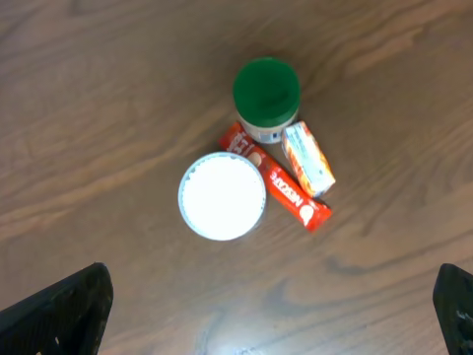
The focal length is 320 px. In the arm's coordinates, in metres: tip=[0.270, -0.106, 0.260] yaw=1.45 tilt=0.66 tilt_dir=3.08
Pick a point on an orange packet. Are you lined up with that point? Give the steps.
Orange packet: at (309, 211)
Where the gripper would land if lowered straight down: (280, 262)
Error right in the image ≈ 0.032 m
Error up in the image ≈ 0.055 m
Image right, in the arm's axes = (cos(yaw), sin(yaw)) = (cos(1.45), sin(1.45)) = (0.121, 0.993)
Image up, in the arm's axes = (-sin(yaw), cos(yaw)) = (-0.993, 0.121)
Move = error right × image right + error up × image up = 0.032 × (0.121, 0.993) + 0.055 × (-0.993, 0.121) = (-0.051, 0.038) m
New position = tip + move = (0.270, -0.106) + (-0.051, 0.038) = (0.219, -0.068) m
Length of the move = √((-0.051)² + 0.038²) = 0.064 m
Lined up (within 0.02 m)? 0.064 ≥ 0.02, so no
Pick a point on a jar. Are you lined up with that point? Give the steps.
Jar: at (266, 88)
Where the gripper would land if lowered straight down: (280, 262)
Error right in the image ≈ -0.013 m
Error up in the image ≈ 0.165 m
Image right, in the arm's axes = (cos(yaw), sin(yaw)) = (cos(1.45), sin(1.45)) = (0.121, 0.993)
Image up, in the arm's axes = (-sin(yaw), cos(yaw)) = (-0.993, 0.121)
Move = error right × image right + error up × image up = -0.013 × (0.121, 0.993) + 0.165 × (-0.993, 0.121) = (-0.165, 0.007) m
New position = tip + move = (0.270, -0.106) + (-0.165, 0.007) = (0.105, -0.099) m
Length of the move = √((-0.165)² + 0.007²) = 0.165 m
Lined up (within 0.02 m)? 0.165 ≥ 0.02, so no
